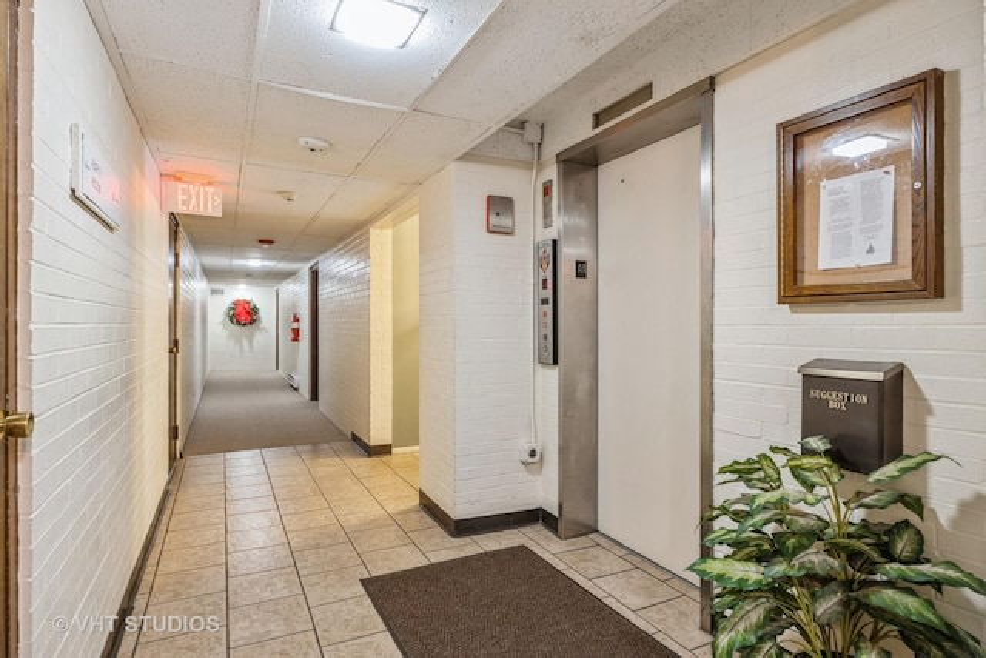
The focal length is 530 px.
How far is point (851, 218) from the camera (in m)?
1.663
